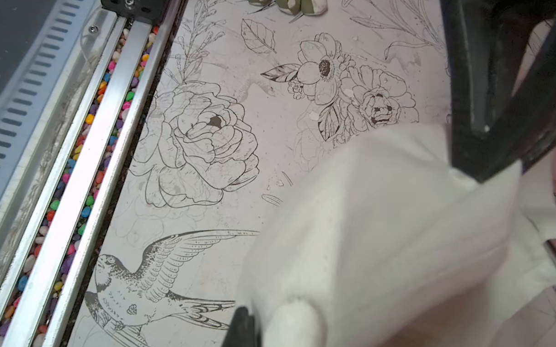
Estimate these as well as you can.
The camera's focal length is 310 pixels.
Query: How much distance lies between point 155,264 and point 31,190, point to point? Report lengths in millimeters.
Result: 133 mm.
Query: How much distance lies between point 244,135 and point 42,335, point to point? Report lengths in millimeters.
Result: 245 mm.
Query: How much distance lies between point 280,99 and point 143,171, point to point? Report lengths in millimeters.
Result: 170 mm.
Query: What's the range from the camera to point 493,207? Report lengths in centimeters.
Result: 9.4 cm.
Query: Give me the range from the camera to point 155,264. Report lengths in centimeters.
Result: 28.8 cm.
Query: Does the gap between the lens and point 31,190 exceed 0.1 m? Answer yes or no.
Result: Yes.
